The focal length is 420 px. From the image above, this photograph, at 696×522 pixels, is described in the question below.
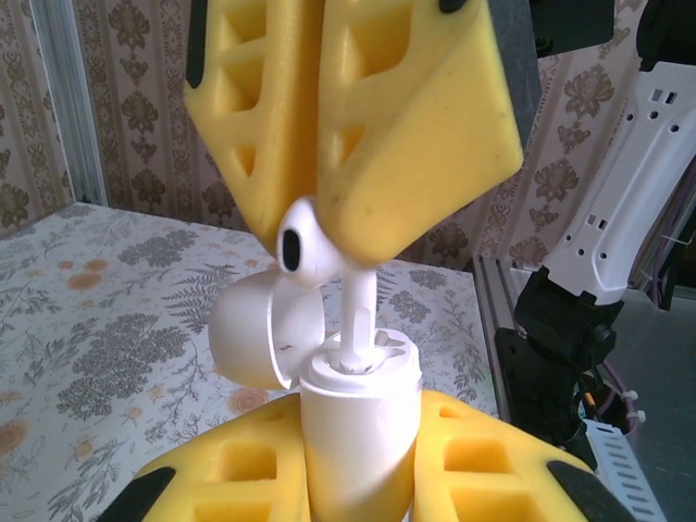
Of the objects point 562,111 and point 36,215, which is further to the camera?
point 36,215

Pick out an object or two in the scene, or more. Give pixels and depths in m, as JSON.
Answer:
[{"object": "white earbud", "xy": [297, 247], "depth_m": 0.064}, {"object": "open white charging case", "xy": [358, 408], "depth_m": 0.068}]

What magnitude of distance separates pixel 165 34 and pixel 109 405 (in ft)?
1.835

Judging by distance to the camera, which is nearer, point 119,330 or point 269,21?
point 269,21

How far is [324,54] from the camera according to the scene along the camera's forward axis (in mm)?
68

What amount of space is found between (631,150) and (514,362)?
10.27 inches

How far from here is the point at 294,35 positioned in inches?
2.83

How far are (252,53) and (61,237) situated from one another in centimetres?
71.2

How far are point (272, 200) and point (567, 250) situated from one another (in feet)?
1.240

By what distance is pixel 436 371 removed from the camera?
0.490m

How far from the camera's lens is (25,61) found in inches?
25.36

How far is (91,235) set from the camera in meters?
0.658

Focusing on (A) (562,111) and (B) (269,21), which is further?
(A) (562,111)

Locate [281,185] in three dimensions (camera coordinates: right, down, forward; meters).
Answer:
(-0.012, -0.013, 0.070)

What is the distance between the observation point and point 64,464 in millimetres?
343

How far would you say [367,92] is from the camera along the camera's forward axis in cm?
6.1

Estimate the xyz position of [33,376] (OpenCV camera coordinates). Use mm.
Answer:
(-315, 114, 414)

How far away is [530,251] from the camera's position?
0.734m
